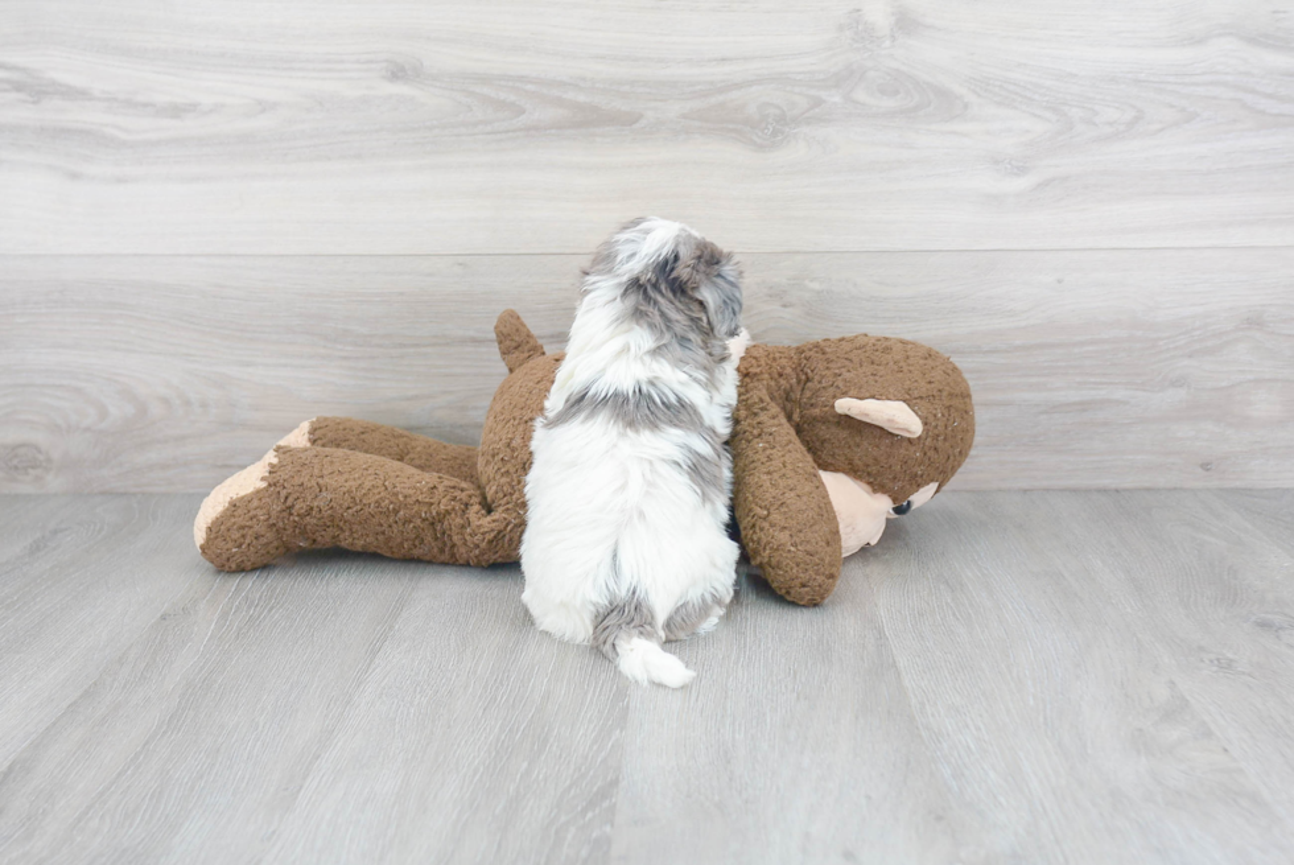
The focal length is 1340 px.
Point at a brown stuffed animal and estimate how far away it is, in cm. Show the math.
Pixel: (474, 501)
Opposite edges: (200, 511), (971, 432)
Apparent span = √((971 − 200)² + (511 − 432)²) = 775 px
True span ≈ 44.8 cm
Depth = focal length × true span ÷ apparent span = 1340 × 44.8 ÷ 775 = 77.5 cm
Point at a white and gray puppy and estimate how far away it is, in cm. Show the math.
Pixel: (641, 456)
Opposite edges: (621, 670), (668, 222)
Apparent span = √((668 − 621)² + (670 − 222)²) = 450 px
True span ≈ 23.5 cm
Depth = focal length × true span ÷ apparent span = 1340 × 23.5 ÷ 450 = 70.0 cm
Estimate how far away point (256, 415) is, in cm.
90.3
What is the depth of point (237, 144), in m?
0.851
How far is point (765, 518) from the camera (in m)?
0.730
